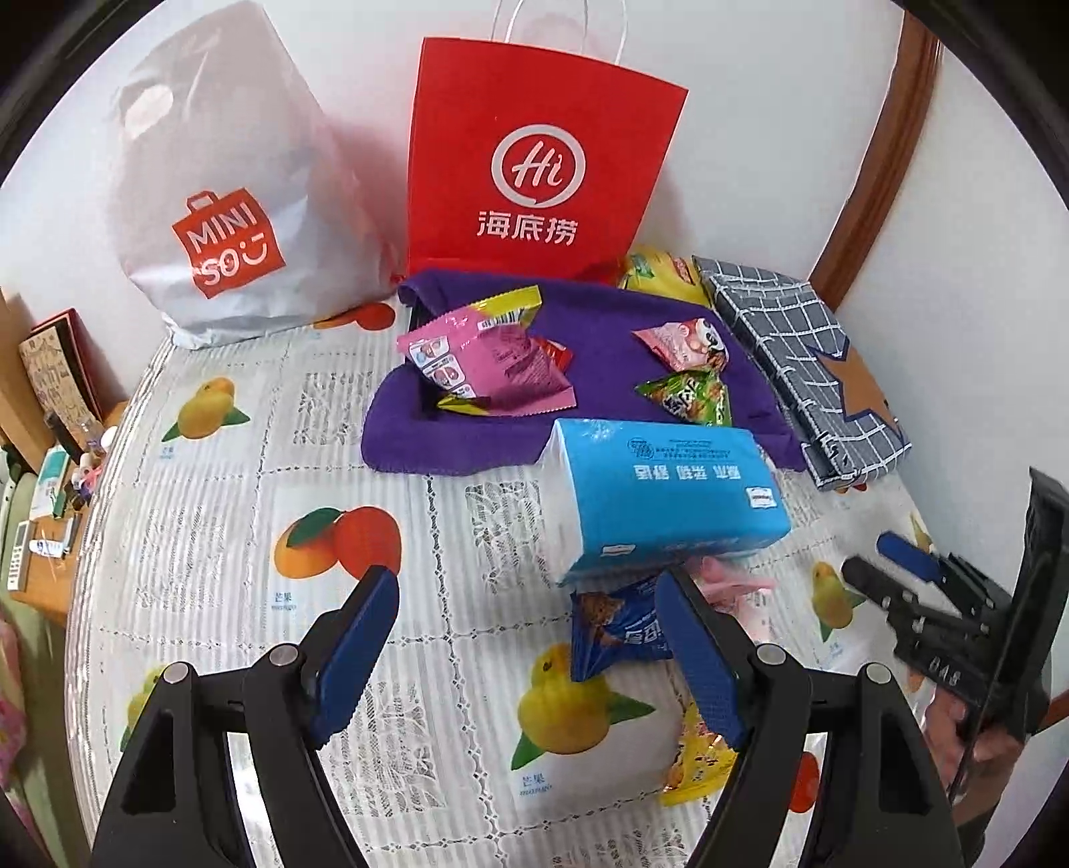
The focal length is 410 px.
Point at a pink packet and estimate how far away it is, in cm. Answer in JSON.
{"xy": [492, 368], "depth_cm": 26.5}
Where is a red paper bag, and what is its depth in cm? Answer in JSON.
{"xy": [536, 151], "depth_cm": 28.0}
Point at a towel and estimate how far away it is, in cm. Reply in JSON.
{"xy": [852, 435], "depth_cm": 36.9}
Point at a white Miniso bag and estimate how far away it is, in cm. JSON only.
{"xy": [242, 230], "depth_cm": 23.2}
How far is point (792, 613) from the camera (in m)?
0.252
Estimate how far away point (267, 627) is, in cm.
18.8
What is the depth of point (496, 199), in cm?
31.6
